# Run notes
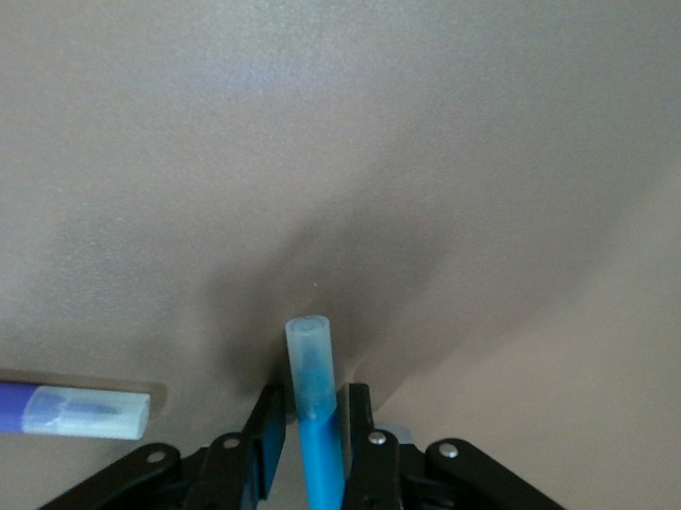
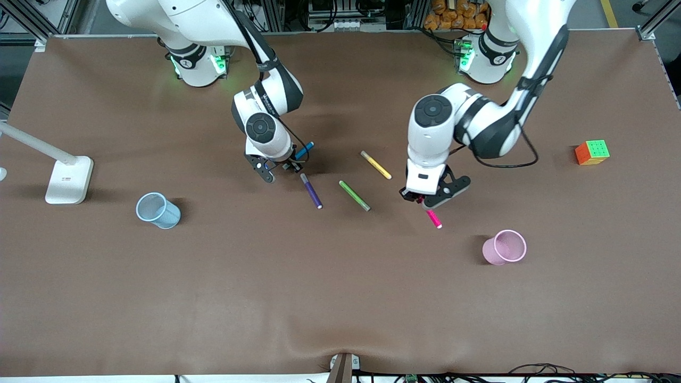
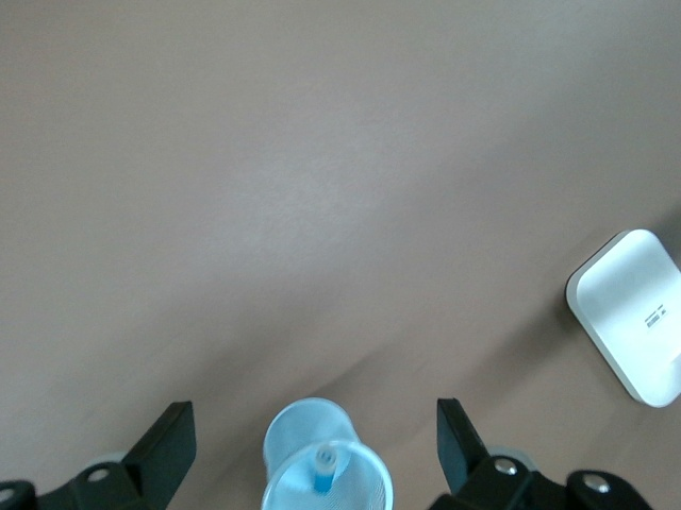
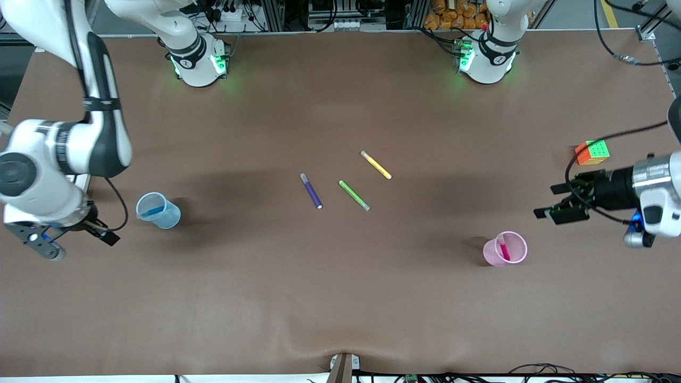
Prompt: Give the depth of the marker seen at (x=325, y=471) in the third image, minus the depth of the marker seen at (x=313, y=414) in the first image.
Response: 13.5 cm

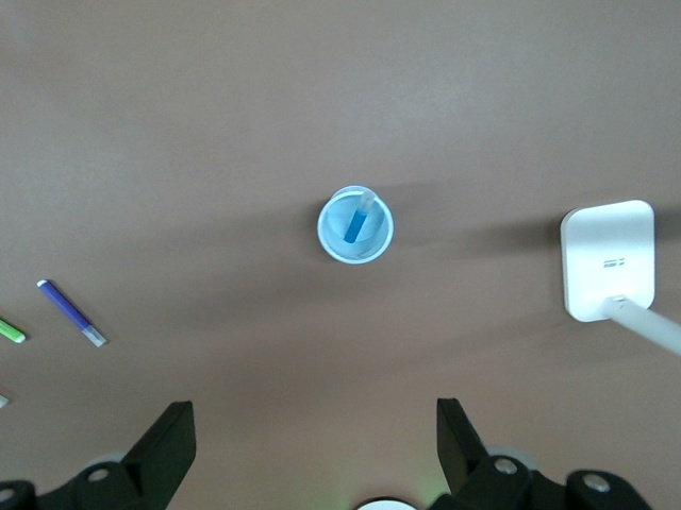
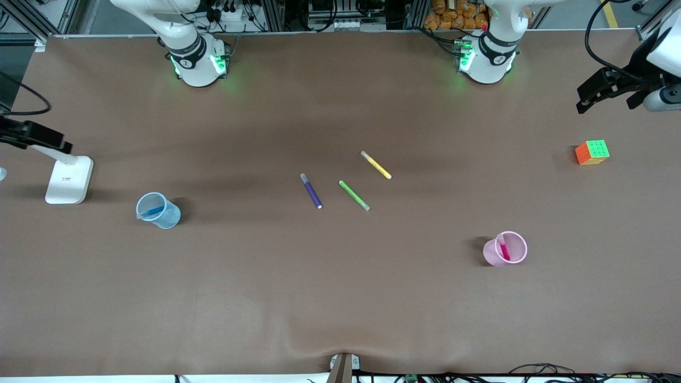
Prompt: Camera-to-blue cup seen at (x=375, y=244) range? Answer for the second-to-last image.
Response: 53.9 cm

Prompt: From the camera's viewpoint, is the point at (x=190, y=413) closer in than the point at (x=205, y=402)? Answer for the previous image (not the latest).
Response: Yes

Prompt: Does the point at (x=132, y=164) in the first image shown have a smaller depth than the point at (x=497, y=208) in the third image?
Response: Yes

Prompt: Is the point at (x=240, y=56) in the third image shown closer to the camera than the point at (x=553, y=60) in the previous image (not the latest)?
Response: Yes

